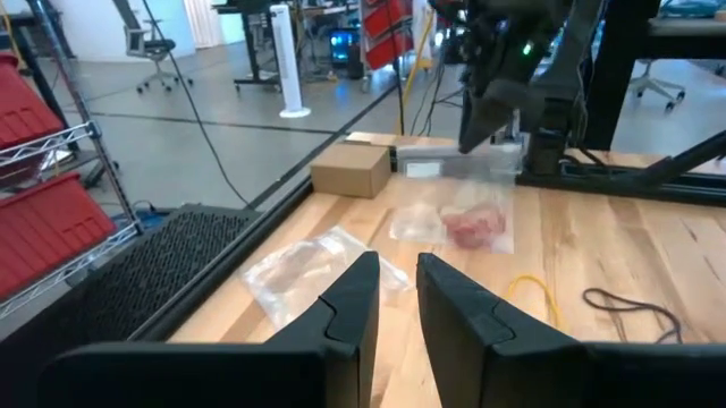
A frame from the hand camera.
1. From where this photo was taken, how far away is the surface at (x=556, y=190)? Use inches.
23.2 inches
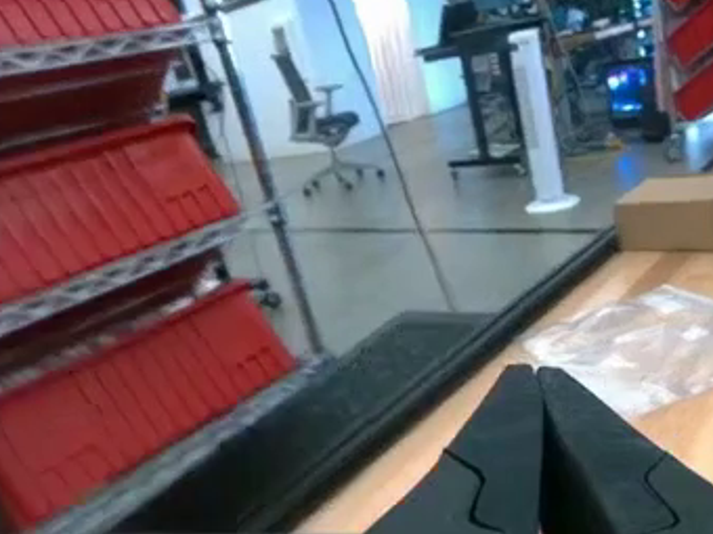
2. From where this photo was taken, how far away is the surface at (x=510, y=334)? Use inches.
21.8 inches
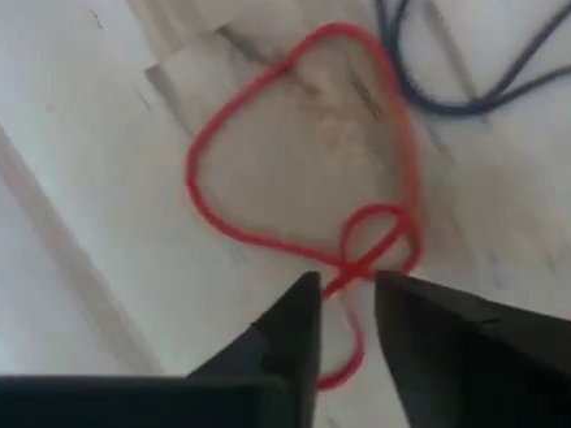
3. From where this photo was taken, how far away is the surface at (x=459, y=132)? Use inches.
4.2 inches
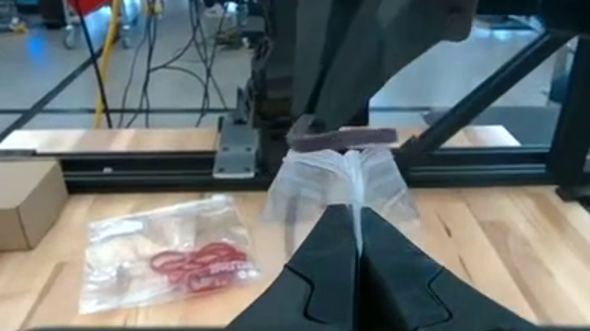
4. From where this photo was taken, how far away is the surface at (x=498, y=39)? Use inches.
157.5 inches
